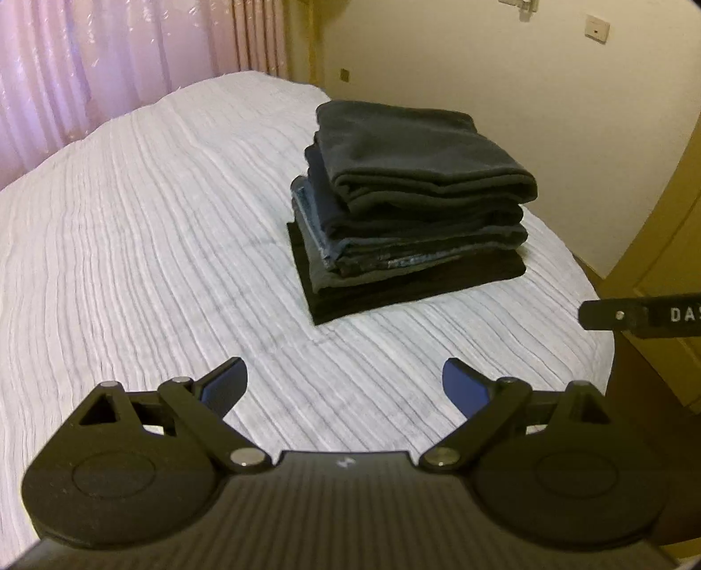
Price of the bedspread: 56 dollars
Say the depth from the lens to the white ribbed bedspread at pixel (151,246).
52.2 centimetres
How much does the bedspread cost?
56 dollars
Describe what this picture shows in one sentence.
A black gripper is held in front of a bed with a white striped cover and a stack of dark folded clothes on it, with a pink curtain and a cream wall behind.
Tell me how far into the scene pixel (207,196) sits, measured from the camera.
60.3 centimetres
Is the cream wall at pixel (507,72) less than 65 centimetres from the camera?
no
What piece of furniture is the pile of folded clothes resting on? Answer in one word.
Bed
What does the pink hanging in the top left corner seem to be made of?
It seems to be made of a shiny, thin fabric.
